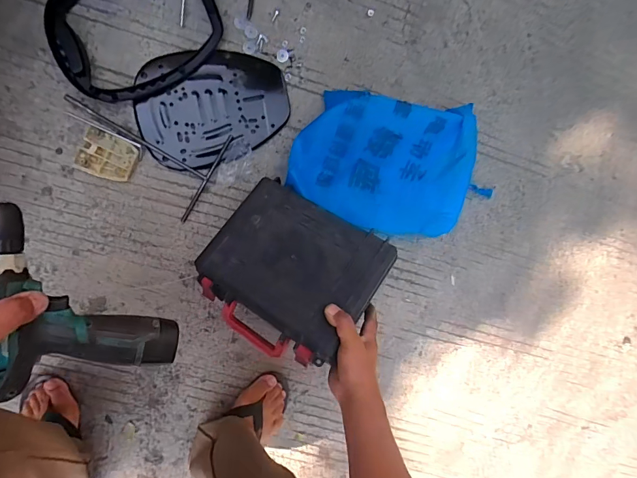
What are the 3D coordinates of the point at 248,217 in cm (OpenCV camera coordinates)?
(-12.3, -3.6, 63.2)

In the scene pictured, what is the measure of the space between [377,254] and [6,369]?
479 millimetres

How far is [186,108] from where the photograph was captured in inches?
27.53

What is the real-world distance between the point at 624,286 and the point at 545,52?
0.57m

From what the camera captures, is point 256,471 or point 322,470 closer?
point 256,471

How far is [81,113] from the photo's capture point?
0.66 m

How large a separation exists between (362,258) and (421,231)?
27.4 cm

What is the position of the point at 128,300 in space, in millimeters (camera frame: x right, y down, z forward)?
(-384, 124, 715)

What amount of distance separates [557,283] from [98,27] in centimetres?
112.6

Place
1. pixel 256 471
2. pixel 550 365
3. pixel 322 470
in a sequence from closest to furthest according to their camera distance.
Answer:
1. pixel 256 471
2. pixel 322 470
3. pixel 550 365

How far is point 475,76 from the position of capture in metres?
0.84

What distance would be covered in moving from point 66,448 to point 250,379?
1.151 feet

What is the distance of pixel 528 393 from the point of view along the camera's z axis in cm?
95.7

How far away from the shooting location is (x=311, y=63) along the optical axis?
2.507 feet

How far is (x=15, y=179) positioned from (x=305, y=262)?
56.3 centimetres

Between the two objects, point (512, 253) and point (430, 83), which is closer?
point (430, 83)

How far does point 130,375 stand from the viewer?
730 mm

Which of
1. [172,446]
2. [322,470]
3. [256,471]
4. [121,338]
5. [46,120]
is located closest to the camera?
[121,338]

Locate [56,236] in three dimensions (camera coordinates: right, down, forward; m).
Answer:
(-0.507, -0.005, 0.671)

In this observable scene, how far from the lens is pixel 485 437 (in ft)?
3.13

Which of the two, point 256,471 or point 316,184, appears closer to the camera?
point 256,471

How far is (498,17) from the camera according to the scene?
83.7 cm

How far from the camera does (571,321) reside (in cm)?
96.2
